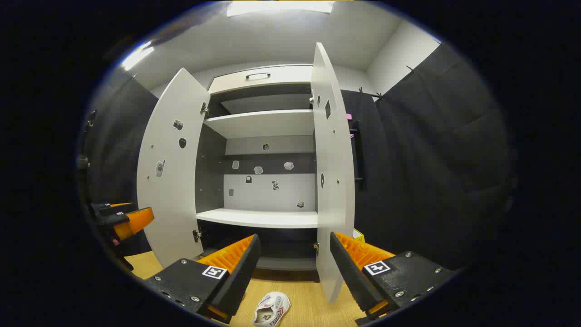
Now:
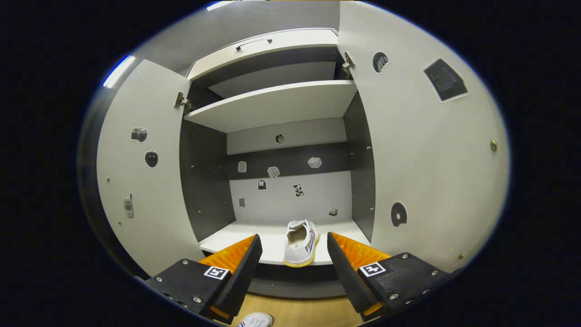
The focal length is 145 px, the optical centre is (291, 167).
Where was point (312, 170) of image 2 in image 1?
[287, 171]
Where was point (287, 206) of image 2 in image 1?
[265, 197]
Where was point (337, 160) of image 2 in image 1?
[305, 165]
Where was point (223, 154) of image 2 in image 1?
[222, 154]
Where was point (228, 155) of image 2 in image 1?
[225, 155]
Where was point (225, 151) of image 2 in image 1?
[224, 151]
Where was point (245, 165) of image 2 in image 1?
[238, 163]
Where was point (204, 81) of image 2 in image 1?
[220, 97]
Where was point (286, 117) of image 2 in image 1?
[272, 132]
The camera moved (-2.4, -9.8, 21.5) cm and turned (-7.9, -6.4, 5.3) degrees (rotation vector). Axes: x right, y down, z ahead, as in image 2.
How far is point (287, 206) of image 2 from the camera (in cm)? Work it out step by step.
Same point in image 1: (265, 197)
Lens distortion: too large to triangulate
Depth ~ 57.3 cm
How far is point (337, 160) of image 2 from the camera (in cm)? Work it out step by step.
Same point in image 1: (305, 165)
Lens distortion: small
With the camera's turn undone = (305, 165) rotated by (7.9, 6.4, -5.3) degrees = (321, 143)
Parallax in y = 143 - 160 = -17 px
Pixels from centre = 143 - 167 = -24 px
Depth = (focal length * move down - pixels from centre * move ahead) / parallax = (145 * (-9.8) - (-24) * 21.5) / (-17) = (-1421 - (-516)) / (-17) = -905 / (-17) = 53.2 cm
